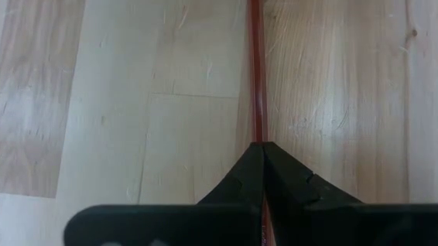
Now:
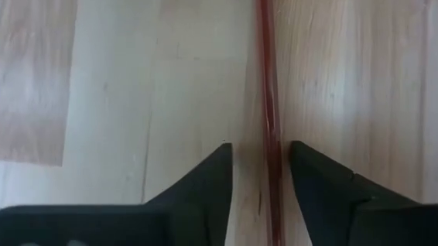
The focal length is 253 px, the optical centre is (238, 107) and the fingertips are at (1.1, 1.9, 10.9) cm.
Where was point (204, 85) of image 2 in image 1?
[197, 121]
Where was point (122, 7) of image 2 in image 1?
[121, 47]
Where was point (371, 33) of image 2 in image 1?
[356, 74]
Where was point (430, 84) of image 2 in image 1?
[413, 121]
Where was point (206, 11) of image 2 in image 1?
[200, 52]
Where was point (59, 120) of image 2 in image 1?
[56, 152]
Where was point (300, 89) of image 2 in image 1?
[290, 125]
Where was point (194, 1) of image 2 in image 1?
[190, 43]
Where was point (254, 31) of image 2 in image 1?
[247, 70]
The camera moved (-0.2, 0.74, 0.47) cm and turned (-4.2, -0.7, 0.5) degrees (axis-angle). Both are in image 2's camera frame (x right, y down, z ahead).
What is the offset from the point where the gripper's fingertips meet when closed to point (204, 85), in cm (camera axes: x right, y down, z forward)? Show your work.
Match in image 1: (197, 121)
Lens distortion: small
Corrected for the turn = (197, 121) rotated by (4.2, 0.7, -0.5) degrees = (200, 103)
Parallax in y = 103 - 85 = 18 px
Pixels from centre = 103 - 107 = -4 px
Depth = (focal length * move down - pixels from centre * move ahead) / parallax = (253 * 0.74 - (-4) * 0.47) / 18 = (187.22 - (-1.88)) / 18 = 189.1 / 18 = 10.5 cm
Right of the camera = (x - centre x) * depth / focal length = (204 - 238) * 10.5 / 253 = -1.4 cm
Down from the camera = (y - centre y) * depth / focal length = (85 - 107) * 10.5 / 253 = -0.9 cm
Offset = (right, down, depth) - fingertips = (-1.4, -0.9, 10.5) - (1.1, 1.9, 10.9) = (-2.5, -2.8, -0.4) cm
If I closed now, would that point be between the fingertips? no
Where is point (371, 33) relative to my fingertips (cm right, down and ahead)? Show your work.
Match in image 1: (356, 74)
Lens distortion: small
Corrected for the turn = (356, 74) rotated by (4.2, 0.7, -0.5) degrees = (361, 54)
Parallax in y = 54 - 33 = 21 px
Pixels from centre = 54 - 107 = -53 px
Depth = (focal length * move down - pixels from centre * move ahead) / parallax = (253 * 0.74 - (-53) * 0.47) / 21 = (187.22 - (-24.91)) / 21 = 212.13 / 21 = 10.1 cm
Right of the camera = (x - centre x) * depth / focal length = (371 - 238) * 10.1 / 253 = 5.3 cm
Down from the camera = (y - centre y) * depth / focal length = (33 - 107) * 10.1 / 253 = -3.0 cm
Offset = (right, down, depth) - fingertips = (5.3, -3.0, 10.1) - (1.1, 1.9, 10.9) = (4.2, -4.9, -0.8) cm
If I closed now, would that point be between the fingertips? no
